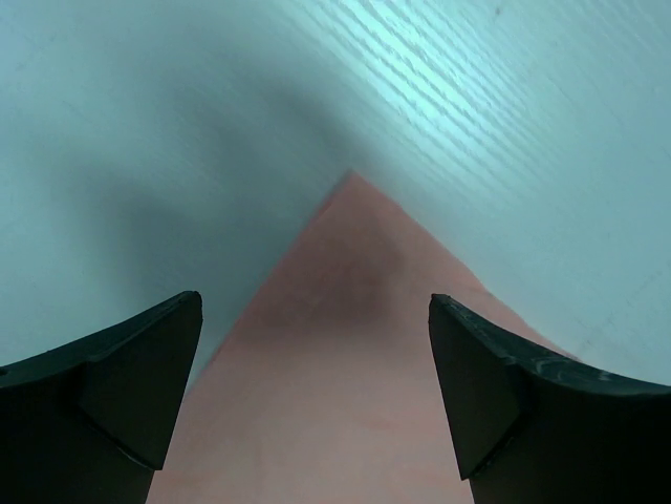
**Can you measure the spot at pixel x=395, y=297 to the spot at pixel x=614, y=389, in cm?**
From the spot at pixel x=395, y=297 to the spot at pixel x=614, y=389 it is 13.0 cm.

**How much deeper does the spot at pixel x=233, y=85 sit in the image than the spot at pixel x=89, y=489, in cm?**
How much farther the spot at pixel x=233, y=85 is than the spot at pixel x=89, y=489 from the camera: 7.1 cm.

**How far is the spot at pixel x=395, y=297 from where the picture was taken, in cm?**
The depth of the spot at pixel x=395, y=297 is 19.3 cm.

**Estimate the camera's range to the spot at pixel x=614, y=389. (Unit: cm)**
The image puts the spot at pixel x=614, y=389 at a depth of 6.3 cm.

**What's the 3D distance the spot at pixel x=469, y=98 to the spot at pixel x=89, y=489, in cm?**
Measured in 3D, the distance from the spot at pixel x=469, y=98 to the spot at pixel x=89, y=489 is 16.8 cm.

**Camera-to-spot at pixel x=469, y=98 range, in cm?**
In this image, the depth of the spot at pixel x=469, y=98 is roughly 15.8 cm.

